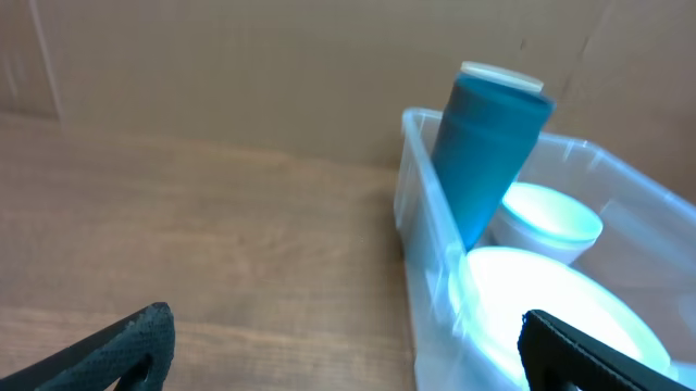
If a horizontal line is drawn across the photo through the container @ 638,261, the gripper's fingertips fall below it.
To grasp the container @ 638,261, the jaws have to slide right.
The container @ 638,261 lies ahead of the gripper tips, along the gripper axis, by 25.3 cm.
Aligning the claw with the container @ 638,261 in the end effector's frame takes 32.8 cm right and 16.8 cm down.
